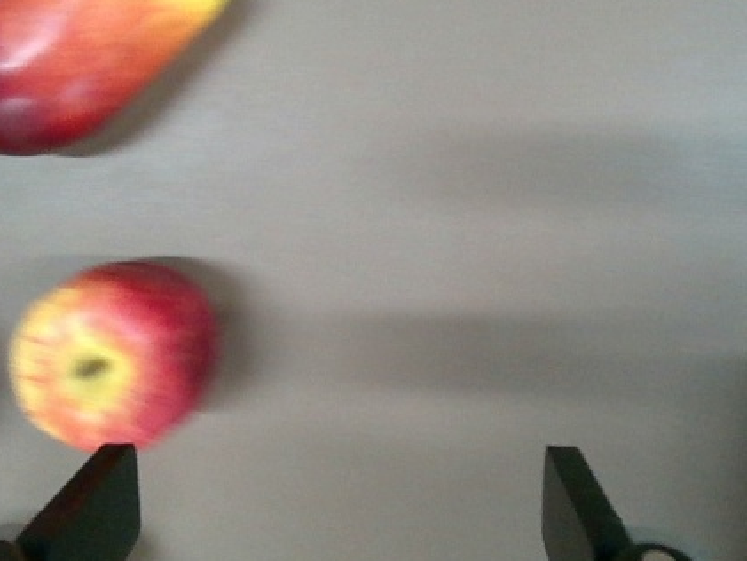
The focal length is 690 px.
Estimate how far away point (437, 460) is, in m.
0.309
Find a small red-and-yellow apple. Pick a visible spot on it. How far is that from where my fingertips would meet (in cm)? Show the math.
Where the fingertips would meet: pixel (340, 482), depth ≈ 16.4 cm
Small red-and-yellow apple: pixel (112, 354), depth ≈ 24.1 cm
Forward = object depth − fingertip depth = 24.1 − 16.4 = 7.7 cm
Right of the fingertips ≈ -8.5 cm
Down from the fingertips ≈ -1.6 cm
Straight-line distance = √(forward² + right² + down²) = √(7.7² + (-8.5)² + (-1.6)²) = 11.6 cm
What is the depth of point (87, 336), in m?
0.241
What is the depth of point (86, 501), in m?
0.124
